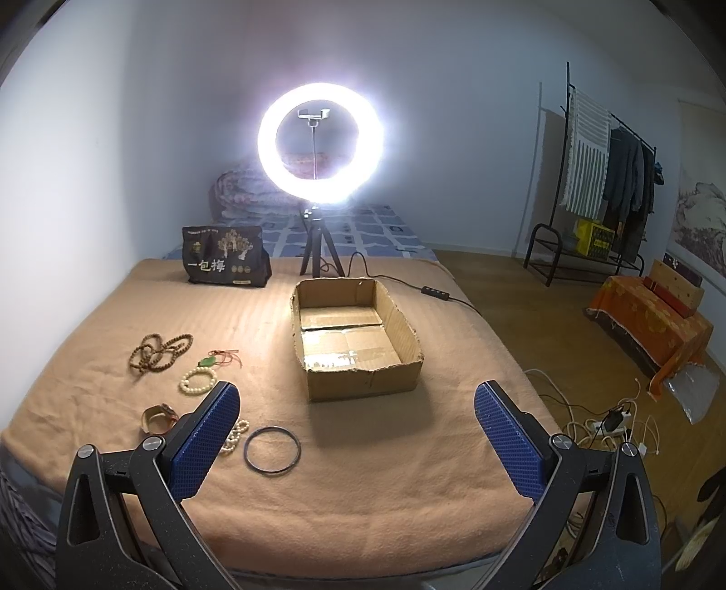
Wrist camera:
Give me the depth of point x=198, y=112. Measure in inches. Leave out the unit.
35.0
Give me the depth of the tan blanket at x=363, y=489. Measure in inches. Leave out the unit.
10.1
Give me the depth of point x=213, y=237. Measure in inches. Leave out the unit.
23.7
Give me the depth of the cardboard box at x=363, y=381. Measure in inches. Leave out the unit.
13.8
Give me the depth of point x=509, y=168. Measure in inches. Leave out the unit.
66.9
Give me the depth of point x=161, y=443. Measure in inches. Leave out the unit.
2.4
